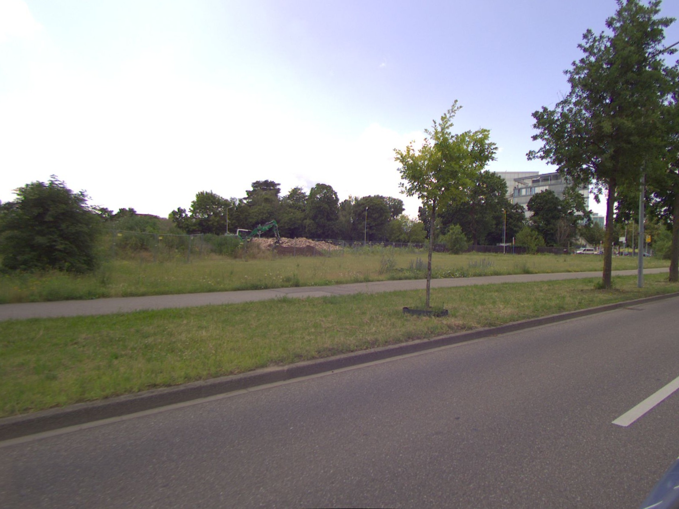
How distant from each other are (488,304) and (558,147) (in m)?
7.55

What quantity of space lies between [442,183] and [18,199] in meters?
14.1

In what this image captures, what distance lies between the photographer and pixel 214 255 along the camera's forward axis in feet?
121

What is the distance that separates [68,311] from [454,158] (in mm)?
8584

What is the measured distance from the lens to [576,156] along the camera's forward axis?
15013mm

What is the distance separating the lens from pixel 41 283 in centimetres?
1094

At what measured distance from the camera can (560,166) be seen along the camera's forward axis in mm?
15320

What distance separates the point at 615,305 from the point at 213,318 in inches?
422

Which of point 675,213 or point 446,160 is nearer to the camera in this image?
point 446,160

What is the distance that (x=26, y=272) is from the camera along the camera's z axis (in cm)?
1329

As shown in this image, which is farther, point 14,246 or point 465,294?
point 14,246

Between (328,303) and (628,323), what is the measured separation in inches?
260

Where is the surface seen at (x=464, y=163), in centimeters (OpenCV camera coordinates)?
(256, -179, 847)

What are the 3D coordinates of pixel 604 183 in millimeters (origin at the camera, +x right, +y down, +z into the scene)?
(10705, -2763, 16595)

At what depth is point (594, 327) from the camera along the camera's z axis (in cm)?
838

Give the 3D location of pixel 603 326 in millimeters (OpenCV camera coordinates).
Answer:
(5484, 1434, 8573)

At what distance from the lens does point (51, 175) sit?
1473 cm

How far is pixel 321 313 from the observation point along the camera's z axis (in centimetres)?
873

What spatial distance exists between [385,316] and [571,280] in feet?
50.0

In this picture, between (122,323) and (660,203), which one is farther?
(660,203)

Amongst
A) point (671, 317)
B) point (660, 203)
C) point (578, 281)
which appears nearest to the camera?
point (671, 317)

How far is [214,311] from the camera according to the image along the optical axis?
359 inches

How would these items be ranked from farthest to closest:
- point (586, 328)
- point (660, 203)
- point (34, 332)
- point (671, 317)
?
point (660, 203) > point (671, 317) > point (586, 328) > point (34, 332)
